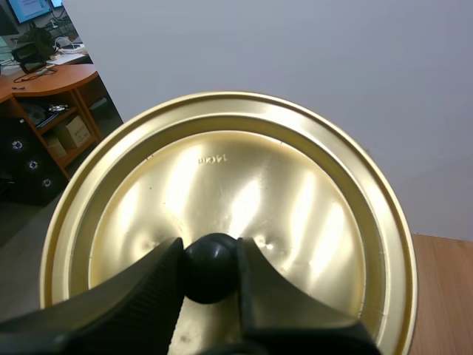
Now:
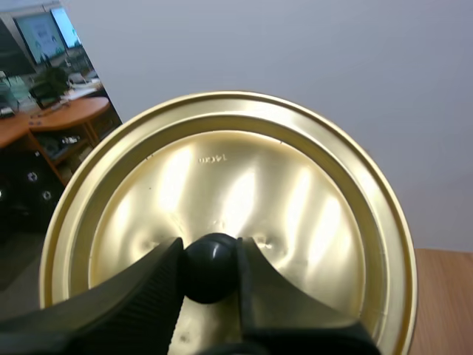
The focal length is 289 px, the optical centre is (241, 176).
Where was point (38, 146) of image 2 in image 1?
[23, 113]
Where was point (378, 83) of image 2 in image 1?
[388, 56]
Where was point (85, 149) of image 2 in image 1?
[74, 118]
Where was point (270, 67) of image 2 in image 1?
[270, 33]
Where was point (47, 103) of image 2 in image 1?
[32, 67]
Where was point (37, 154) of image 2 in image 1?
[21, 121]
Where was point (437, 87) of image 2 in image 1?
[451, 63]
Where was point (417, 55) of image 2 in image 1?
[434, 25]
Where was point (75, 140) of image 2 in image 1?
[62, 108]
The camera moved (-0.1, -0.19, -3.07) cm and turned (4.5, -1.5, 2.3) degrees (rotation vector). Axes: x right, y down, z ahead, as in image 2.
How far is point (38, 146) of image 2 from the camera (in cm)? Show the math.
In image 1: (23, 113)
Lens distortion: small
Corrected for the turn = (23, 113) rotated by (-4.5, 1.5, -2.3) degrees = (35, 146)
Disparity in x = 35 - 38 = -3 px, too small to triangulate
Depth ≈ 190.8 cm
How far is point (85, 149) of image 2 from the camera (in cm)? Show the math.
In image 1: (74, 118)
Lens distortion: small
Corrected for the turn = (74, 118) rotated by (-4.5, 1.5, -2.3) degrees = (84, 148)
Disparity in x = 84 - 85 = -1 px, too small to triangulate
Depth ≈ 239.7 cm
